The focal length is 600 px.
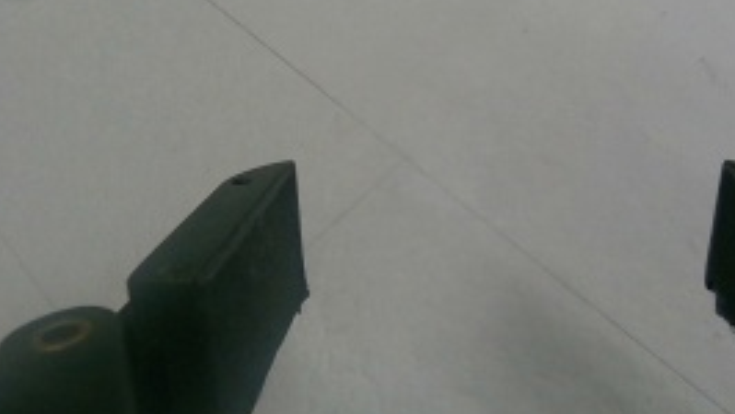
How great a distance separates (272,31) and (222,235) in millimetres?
142

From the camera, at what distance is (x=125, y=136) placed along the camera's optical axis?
7.55 inches

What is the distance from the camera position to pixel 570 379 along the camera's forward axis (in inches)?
5.55

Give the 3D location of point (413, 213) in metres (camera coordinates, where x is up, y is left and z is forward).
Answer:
(-0.002, -0.013, 0.166)

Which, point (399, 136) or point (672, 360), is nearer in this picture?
point (672, 360)

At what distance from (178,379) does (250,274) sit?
0.015 m

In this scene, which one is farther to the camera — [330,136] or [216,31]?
[216,31]

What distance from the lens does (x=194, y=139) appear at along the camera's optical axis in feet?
0.616

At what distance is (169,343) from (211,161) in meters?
0.119

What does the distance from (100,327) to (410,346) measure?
92 millimetres

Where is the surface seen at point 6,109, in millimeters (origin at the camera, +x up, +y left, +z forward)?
(31, 112, 203)

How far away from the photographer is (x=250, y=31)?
205 millimetres

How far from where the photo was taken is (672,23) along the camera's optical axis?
7.22 inches

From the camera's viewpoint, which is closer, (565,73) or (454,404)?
(454,404)

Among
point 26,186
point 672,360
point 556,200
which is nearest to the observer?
point 672,360

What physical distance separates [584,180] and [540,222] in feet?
0.061

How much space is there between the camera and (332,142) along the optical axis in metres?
0.180

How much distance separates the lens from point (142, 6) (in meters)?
0.217

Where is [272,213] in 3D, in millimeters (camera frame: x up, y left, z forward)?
(-1, 13, 88)

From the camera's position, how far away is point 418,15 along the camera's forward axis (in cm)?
19.9

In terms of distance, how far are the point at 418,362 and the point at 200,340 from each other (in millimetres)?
88

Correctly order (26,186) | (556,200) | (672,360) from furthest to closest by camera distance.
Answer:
(26,186) → (556,200) → (672,360)

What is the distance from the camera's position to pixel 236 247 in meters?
0.076
